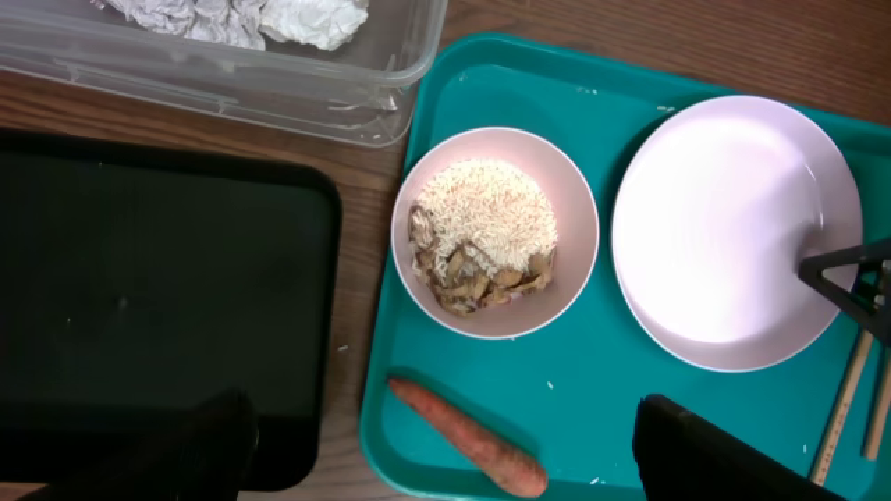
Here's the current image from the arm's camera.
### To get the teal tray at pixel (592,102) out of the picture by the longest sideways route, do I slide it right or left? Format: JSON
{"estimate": "left"}

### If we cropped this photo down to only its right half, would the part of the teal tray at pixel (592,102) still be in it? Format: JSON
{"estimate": "yes"}

